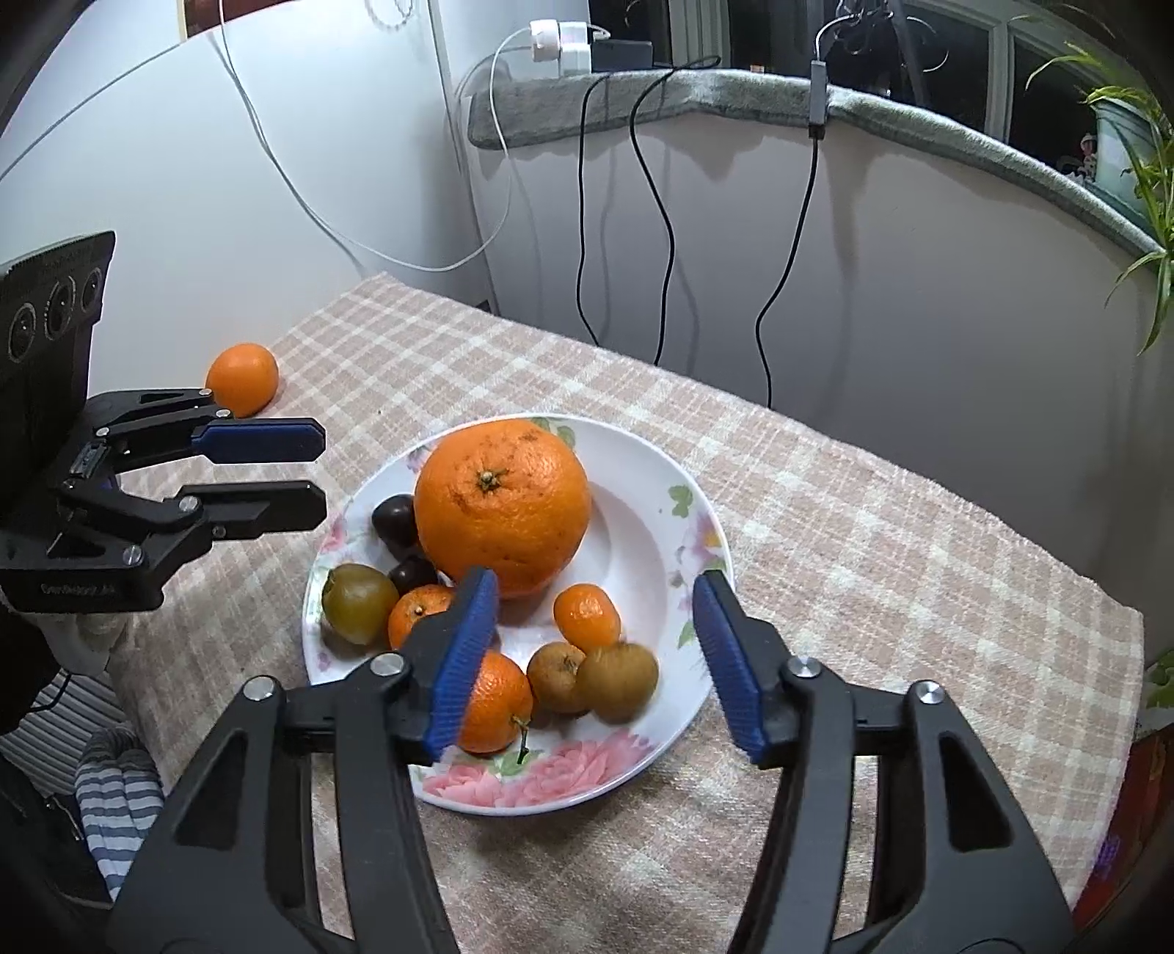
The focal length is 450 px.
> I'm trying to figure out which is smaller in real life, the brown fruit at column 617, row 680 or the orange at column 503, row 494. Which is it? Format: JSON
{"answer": "brown fruit"}
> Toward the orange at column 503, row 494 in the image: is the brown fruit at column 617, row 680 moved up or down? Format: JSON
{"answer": "up"}
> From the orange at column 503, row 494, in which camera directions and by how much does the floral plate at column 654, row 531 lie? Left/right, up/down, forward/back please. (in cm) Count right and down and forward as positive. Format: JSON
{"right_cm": 6, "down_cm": 2, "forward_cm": 3}
